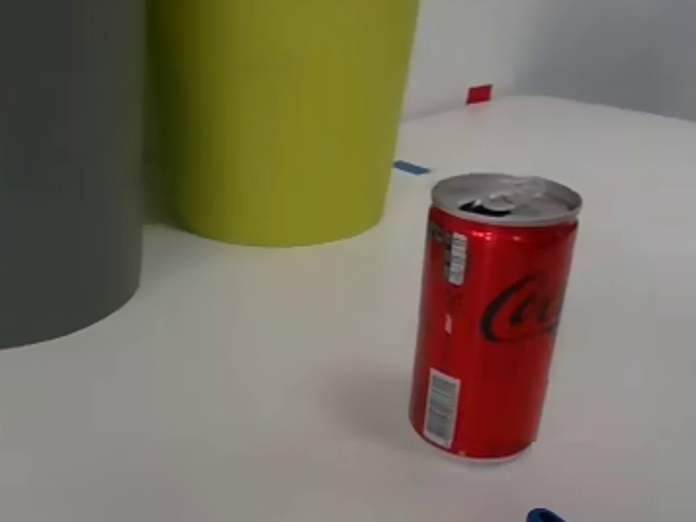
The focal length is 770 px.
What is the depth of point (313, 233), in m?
0.50
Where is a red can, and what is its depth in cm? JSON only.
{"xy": [495, 270], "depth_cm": 26.2}
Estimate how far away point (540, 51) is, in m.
0.88
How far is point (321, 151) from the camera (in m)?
0.47
